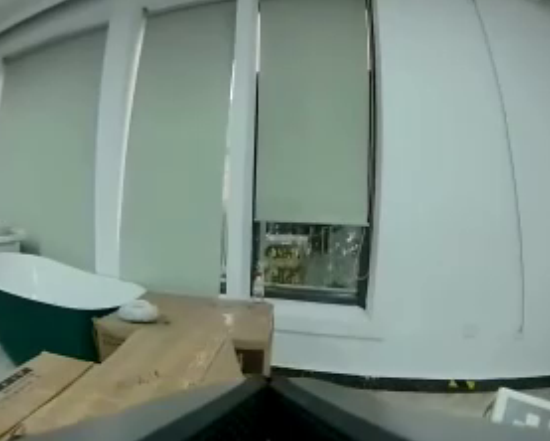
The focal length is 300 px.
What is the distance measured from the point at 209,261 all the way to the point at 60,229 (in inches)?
52.64

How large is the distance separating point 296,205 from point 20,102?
270.0 centimetres

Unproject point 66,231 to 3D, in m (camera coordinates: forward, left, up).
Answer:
(2.081, 1.659, -0.076)

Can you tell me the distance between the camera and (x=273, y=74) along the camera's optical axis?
1.870 metres

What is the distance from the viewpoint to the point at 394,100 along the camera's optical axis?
159.2 centimetres

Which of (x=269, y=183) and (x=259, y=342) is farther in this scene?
(x=269, y=183)

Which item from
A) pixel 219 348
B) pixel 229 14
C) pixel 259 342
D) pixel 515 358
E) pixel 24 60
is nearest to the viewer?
pixel 219 348

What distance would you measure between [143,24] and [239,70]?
0.966 metres

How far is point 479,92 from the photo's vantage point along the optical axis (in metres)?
1.502

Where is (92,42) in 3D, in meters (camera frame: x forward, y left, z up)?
(2.024, 1.477, 1.485)

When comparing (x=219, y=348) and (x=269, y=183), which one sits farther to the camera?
(x=269, y=183)

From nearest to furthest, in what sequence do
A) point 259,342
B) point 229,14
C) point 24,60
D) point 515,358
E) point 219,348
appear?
point 219,348 → point 259,342 → point 515,358 → point 229,14 → point 24,60

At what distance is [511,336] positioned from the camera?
4.907 feet

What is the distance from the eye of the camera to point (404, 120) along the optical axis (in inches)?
62.46

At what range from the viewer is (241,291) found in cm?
178.4

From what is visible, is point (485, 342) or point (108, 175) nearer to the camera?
point (485, 342)

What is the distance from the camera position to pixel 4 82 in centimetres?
220.9

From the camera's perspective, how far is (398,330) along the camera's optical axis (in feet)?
5.317

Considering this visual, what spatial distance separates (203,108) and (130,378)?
1721 millimetres

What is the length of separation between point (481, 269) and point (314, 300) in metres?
1.037

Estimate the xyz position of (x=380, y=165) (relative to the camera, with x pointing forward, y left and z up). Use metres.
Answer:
(1.648, -0.595, 0.311)

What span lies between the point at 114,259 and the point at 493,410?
2.122m

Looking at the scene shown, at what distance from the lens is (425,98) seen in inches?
61.45
